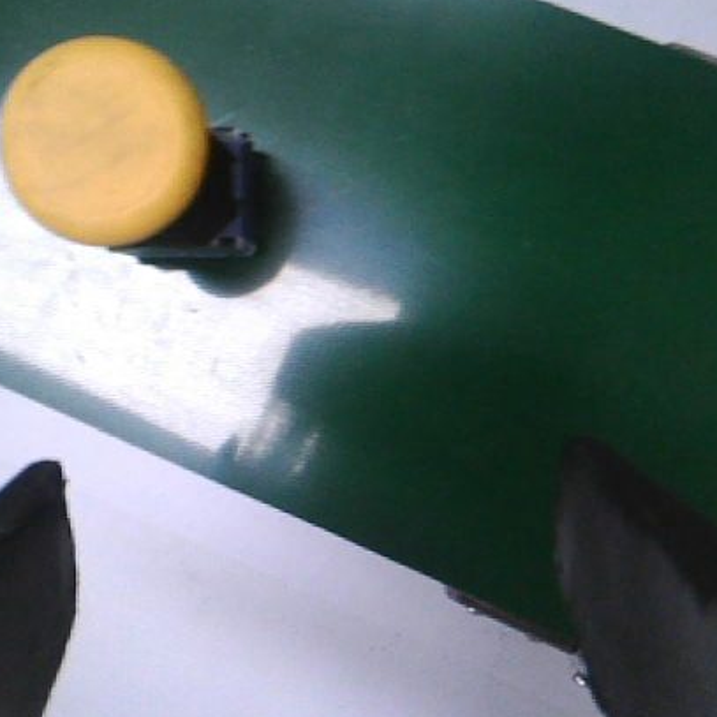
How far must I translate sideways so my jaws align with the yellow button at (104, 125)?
Left by 0.034m.
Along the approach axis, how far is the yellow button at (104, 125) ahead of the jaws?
0.037m.
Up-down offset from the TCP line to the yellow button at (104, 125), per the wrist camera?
Up by 0.046m.
